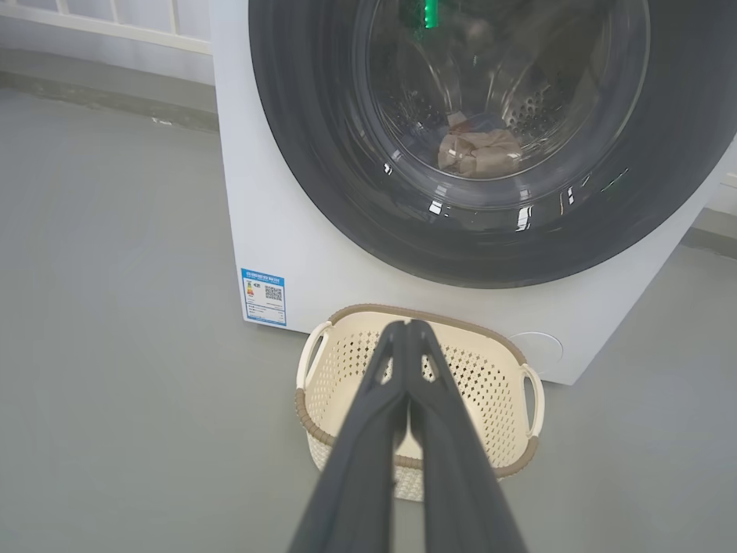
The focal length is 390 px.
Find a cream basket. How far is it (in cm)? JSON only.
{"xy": [490, 370], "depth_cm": 56.0}
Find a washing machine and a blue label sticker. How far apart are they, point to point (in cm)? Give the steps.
Washing machine: pixel (448, 170), depth: about 53.9 cm
Blue label sticker: pixel (264, 289), depth: about 58.0 cm
Difference in the image plane: about 32.3 cm
Depth difference = 58.0 - 53.9 = 4.1 cm
Straight-line distance = sqrt(difference in the image plane^2 + depth difference^2) = sqrt(32.3^2 + 4.1^2) = 32.6 cm
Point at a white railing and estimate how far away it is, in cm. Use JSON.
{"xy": [100, 25], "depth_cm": 100.8}
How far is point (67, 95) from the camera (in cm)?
108.2
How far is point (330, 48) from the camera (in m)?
0.38
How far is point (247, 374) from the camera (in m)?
0.58
